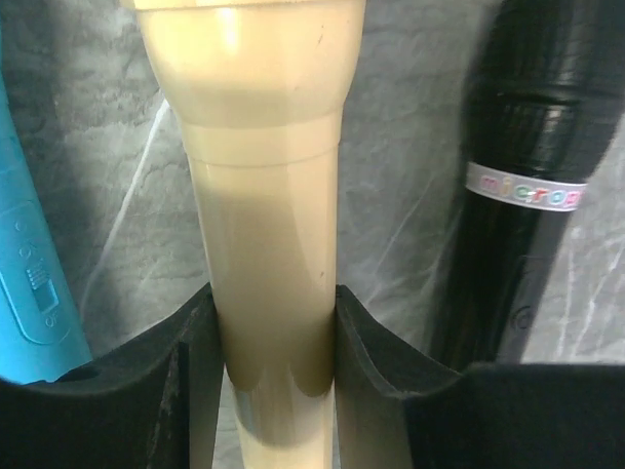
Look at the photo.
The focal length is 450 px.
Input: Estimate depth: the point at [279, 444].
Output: around 5.2 inches
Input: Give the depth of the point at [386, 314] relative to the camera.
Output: around 7.1 inches
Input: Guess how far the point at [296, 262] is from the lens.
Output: around 4.0 inches
